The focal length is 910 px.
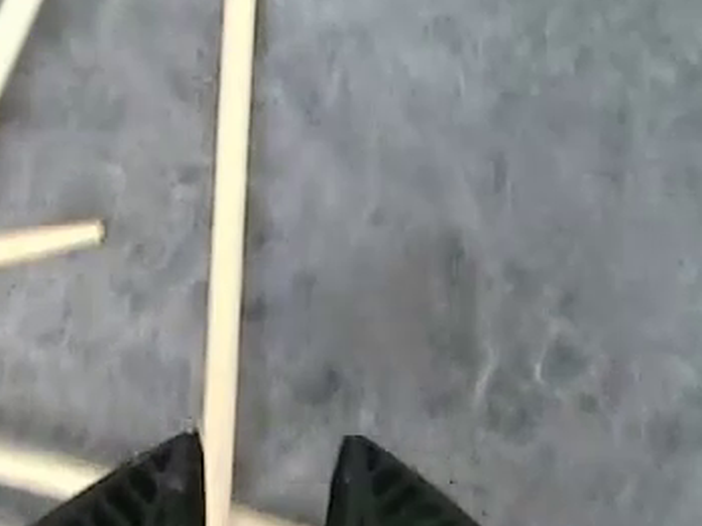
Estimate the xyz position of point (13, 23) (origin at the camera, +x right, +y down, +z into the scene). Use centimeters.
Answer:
(-6.2, -4.4, 16.5)

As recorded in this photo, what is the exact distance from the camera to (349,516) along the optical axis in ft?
0.380

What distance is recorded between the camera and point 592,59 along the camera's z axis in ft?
0.620

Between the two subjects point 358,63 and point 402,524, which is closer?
point 402,524

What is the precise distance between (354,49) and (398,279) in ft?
0.148

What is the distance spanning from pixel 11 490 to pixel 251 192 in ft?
0.238

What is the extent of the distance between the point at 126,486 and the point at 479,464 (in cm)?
8.9

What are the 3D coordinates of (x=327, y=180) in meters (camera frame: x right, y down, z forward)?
(-0.005, -0.016, 0.177)

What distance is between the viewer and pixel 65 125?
0.168 m

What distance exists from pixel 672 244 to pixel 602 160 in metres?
0.023

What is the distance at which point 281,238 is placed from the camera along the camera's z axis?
0.576ft

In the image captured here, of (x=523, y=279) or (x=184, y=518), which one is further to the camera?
(x=523, y=279)

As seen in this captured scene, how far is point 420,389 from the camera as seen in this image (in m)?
0.180

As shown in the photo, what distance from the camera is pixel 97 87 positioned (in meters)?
0.169

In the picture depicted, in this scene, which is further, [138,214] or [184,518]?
[138,214]

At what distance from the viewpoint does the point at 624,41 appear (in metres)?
0.191

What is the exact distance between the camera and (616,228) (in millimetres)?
189

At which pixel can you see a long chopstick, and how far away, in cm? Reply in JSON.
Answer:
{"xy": [228, 222], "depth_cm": 17.1}
